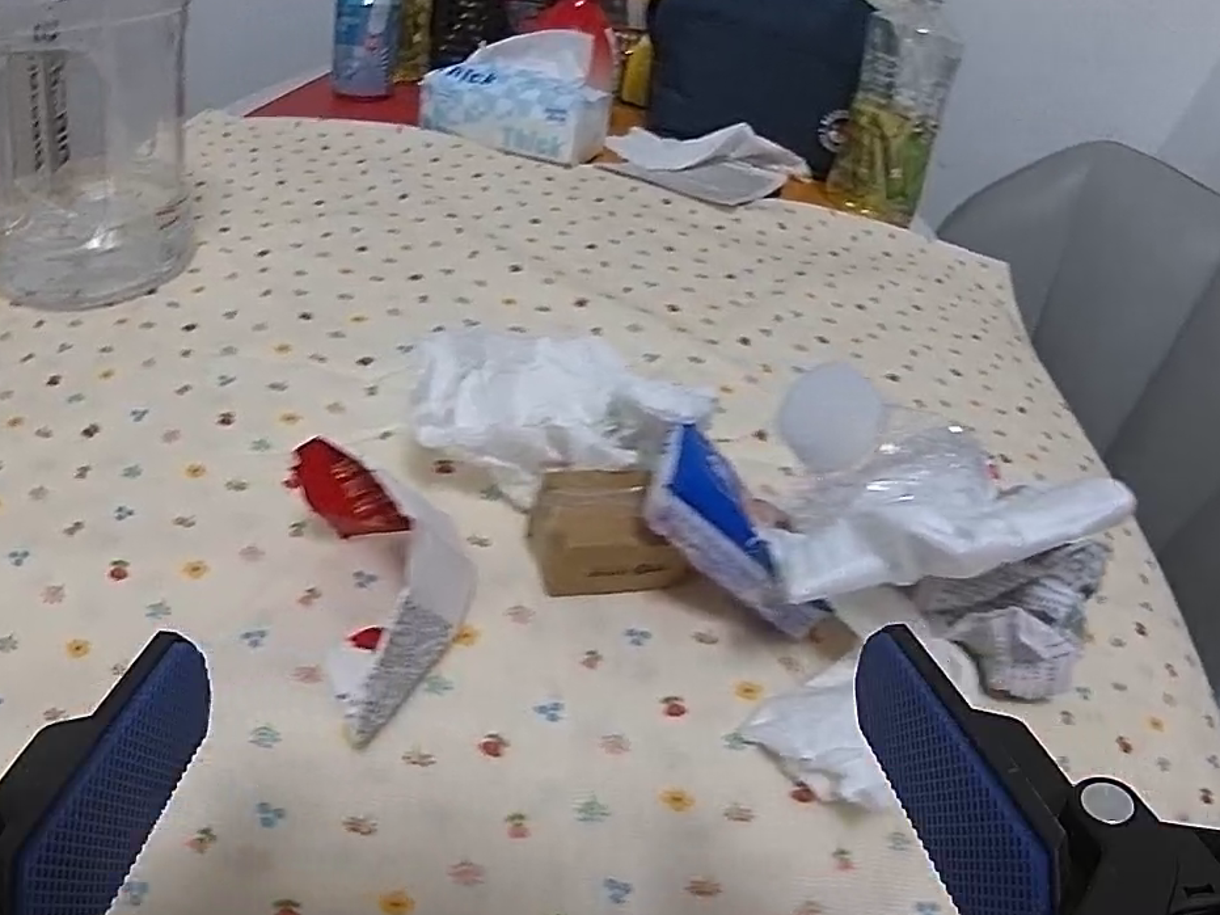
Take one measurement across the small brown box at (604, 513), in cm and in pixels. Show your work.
Real size ~ 4.0 cm
Endpoints: (601, 469), (611, 594)
Apparent size = sqrt((611 - 601)**2 + (594 - 469)**2) = 125 px
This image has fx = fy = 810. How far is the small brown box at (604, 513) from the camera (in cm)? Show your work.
Depth = focal length * real size / apparent size = 810 * 4.0 / 125 = 25.9 cm
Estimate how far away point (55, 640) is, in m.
0.21
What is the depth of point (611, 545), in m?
0.24
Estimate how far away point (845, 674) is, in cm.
23.3
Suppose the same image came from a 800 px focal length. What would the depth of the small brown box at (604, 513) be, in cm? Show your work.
Depth = focal length * real size / apparent size = 800 * 4.0 / 125 = 25.6 cm
